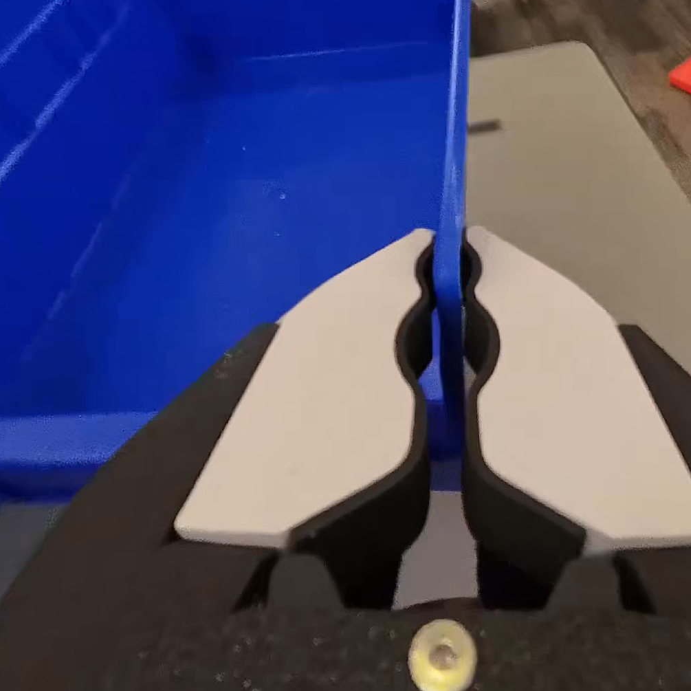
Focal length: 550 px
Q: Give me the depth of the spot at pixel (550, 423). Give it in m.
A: 0.075 metres
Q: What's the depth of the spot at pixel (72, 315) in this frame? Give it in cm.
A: 27.1 centimetres
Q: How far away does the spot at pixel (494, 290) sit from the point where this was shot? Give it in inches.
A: 3.9 inches
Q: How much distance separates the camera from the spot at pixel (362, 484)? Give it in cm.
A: 7.2 centimetres
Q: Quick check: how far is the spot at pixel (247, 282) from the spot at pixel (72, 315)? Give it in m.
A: 0.078 metres
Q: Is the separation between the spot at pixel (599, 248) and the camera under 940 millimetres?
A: yes
